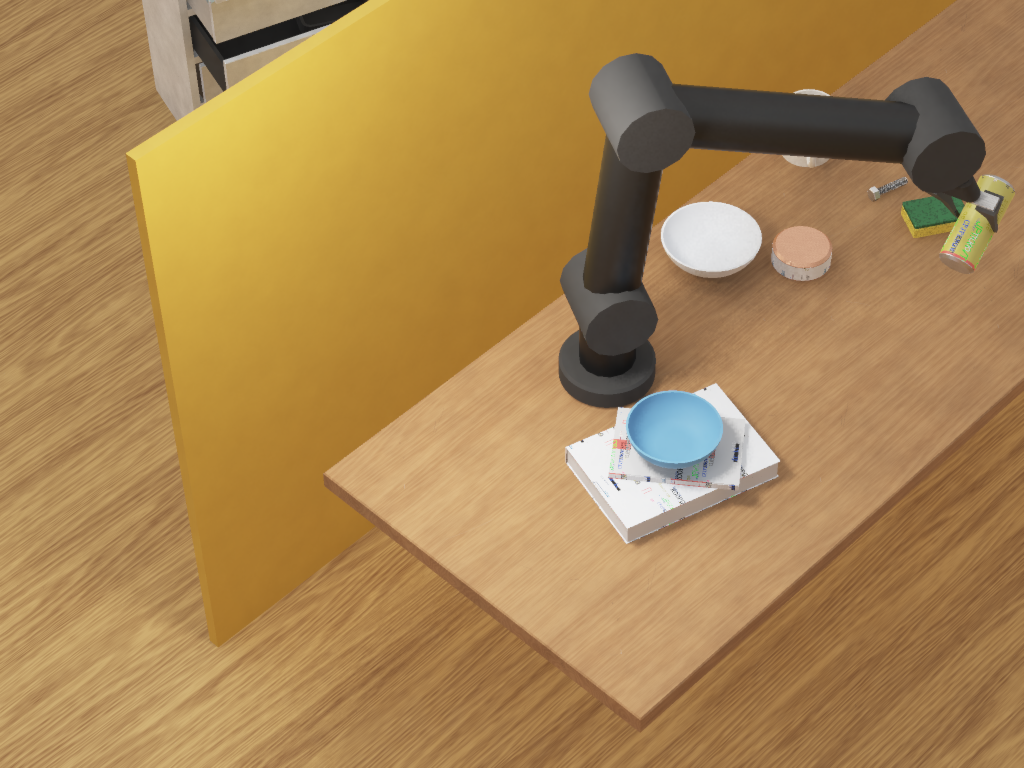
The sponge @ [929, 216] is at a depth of 3.51 metres.
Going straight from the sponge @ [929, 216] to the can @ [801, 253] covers 0.21 metres.
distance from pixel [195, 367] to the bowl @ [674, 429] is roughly 0.70 metres
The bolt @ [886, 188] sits 3.57 metres from the camera.
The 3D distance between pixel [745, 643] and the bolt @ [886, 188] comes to 0.78 metres.
